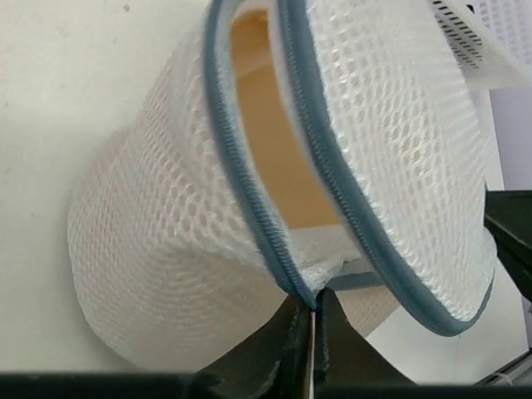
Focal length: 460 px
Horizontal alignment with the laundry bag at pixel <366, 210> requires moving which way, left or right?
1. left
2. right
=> 2
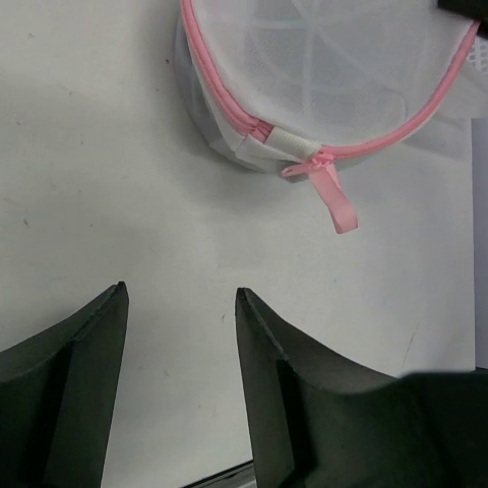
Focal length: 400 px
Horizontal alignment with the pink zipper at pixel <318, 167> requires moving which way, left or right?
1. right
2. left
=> 1
